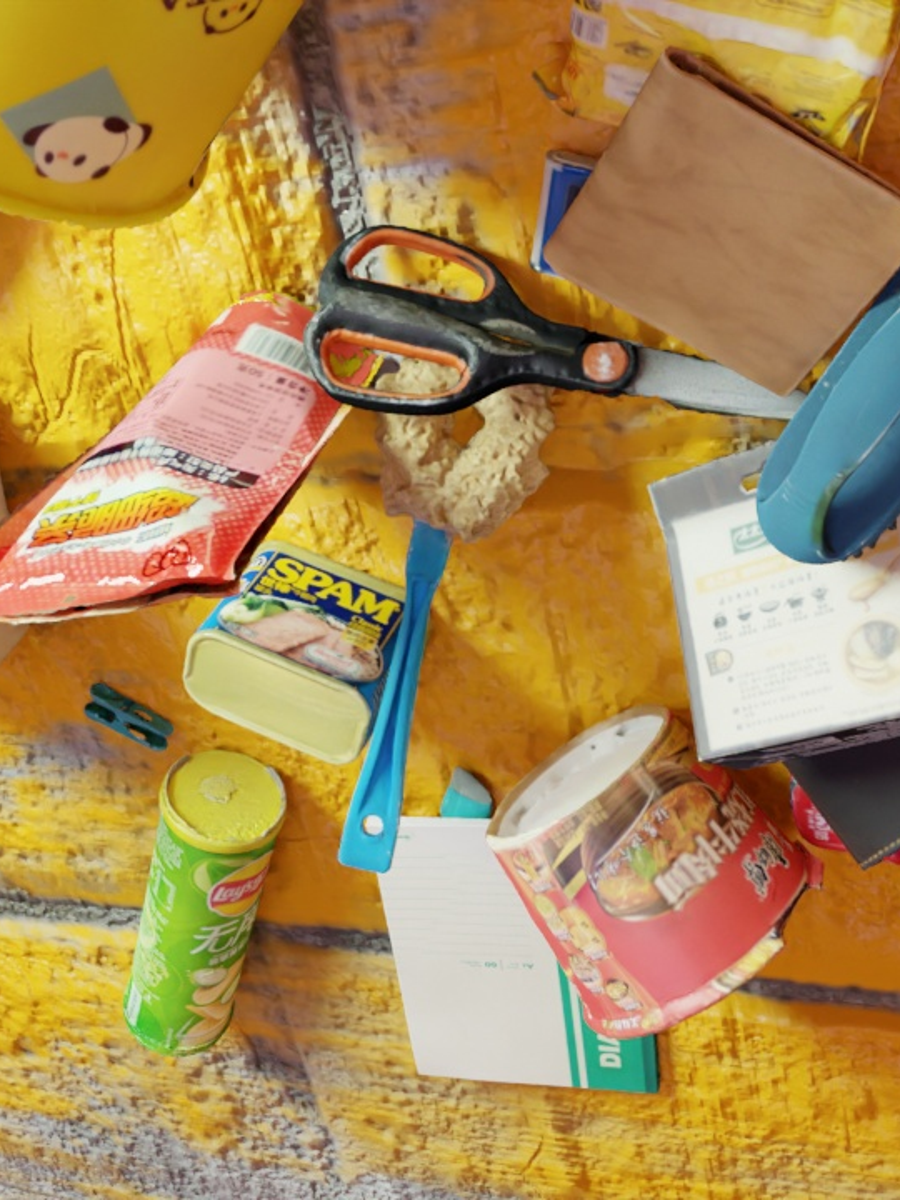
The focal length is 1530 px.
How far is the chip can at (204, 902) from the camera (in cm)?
91.9
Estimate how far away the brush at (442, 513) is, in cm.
69.1
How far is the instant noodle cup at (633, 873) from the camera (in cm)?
73.7
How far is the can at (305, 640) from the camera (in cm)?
76.2
